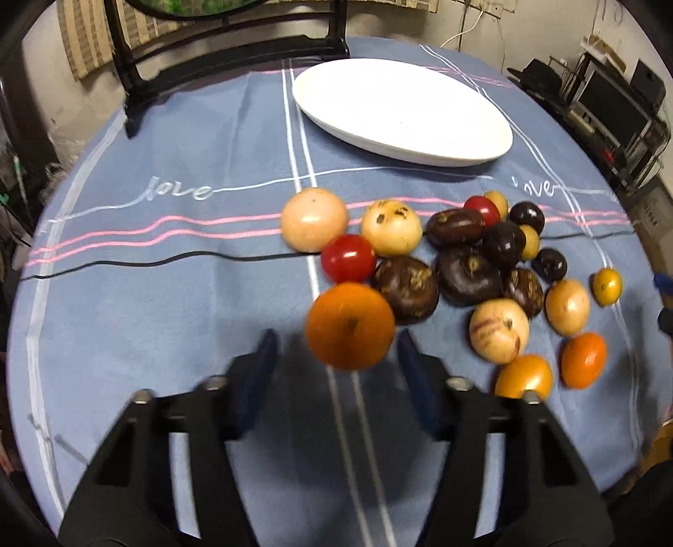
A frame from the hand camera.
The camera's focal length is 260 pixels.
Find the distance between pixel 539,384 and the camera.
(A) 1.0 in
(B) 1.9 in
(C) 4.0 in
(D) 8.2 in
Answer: C
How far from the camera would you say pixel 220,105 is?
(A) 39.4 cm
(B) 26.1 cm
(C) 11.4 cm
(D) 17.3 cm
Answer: B
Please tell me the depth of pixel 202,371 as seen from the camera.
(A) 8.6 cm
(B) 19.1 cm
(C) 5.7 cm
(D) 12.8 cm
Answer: D
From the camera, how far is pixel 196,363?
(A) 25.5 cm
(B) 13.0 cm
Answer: B
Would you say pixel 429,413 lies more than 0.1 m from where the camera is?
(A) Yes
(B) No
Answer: B
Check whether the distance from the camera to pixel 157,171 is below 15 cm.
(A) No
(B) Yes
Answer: A
